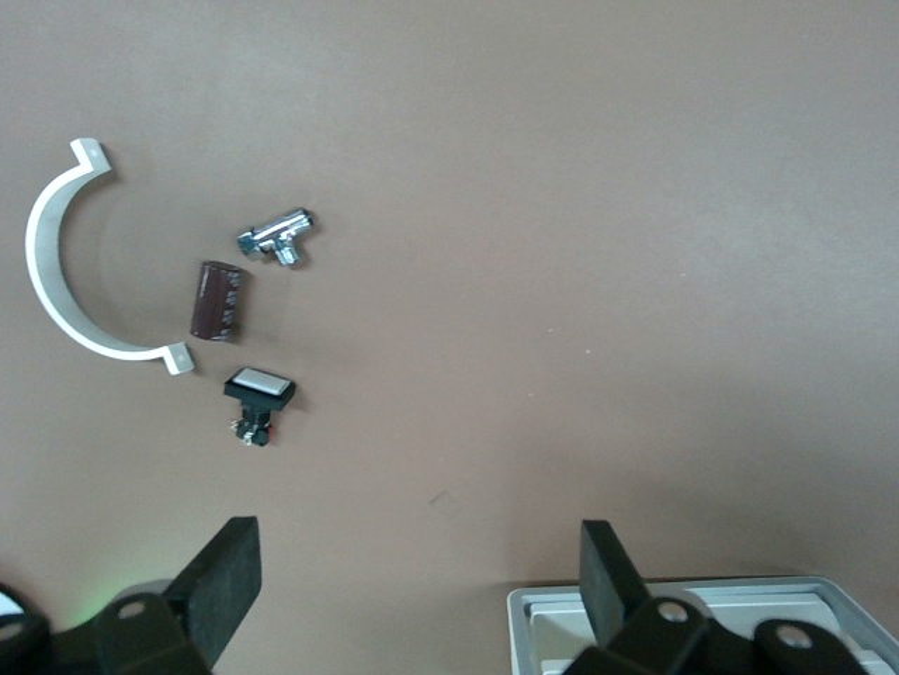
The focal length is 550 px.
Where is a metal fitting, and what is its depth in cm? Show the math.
Position in the image: (273, 238)
Edges: (271, 223), (289, 264)
Span in the image = √((289 - 271)² + (264 - 223)²) = 45 px
Real span ≈ 3.4 cm
Distance from the camera = focal length × real span / span in the image = 550 × 3.4 / 45 = 41.6 cm
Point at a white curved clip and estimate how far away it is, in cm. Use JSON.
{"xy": [45, 221], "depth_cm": 44.0}
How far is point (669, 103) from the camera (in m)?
0.407
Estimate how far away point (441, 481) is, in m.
0.483
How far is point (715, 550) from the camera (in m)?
0.481
